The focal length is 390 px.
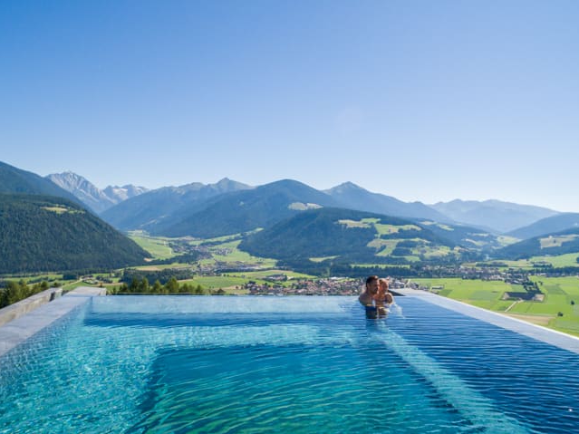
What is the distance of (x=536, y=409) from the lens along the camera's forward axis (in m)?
6.59

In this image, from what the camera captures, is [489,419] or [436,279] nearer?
[489,419]

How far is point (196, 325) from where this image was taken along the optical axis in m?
13.4

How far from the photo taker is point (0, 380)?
6965 mm

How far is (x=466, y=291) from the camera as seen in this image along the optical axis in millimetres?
58602

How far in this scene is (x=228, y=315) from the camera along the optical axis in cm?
1551

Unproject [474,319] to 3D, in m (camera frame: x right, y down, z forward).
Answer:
(6.66, 3.72, 14.22)

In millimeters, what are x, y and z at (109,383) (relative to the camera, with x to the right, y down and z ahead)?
(-3556, 3294, 7471)

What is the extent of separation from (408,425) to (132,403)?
459cm

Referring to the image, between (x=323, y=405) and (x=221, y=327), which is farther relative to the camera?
(x=221, y=327)

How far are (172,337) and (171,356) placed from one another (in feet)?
6.70

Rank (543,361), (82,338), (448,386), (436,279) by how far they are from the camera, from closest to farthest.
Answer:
(448,386) → (543,361) → (82,338) → (436,279)

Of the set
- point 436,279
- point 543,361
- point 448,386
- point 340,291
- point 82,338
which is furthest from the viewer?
point 436,279

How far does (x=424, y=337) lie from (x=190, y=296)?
1276cm

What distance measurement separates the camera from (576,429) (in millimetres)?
5960

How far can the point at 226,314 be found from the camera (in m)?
15.7

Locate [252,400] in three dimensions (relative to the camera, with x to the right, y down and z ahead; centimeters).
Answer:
(-66, 327, 683)

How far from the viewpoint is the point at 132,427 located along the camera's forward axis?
5739 mm

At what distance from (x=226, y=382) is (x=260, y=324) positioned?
6.00 meters

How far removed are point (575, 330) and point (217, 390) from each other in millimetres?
35323

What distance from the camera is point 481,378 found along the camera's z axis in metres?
8.04

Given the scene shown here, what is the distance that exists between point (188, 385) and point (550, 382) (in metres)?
7.14

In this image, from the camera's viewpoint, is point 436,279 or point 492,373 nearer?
point 492,373
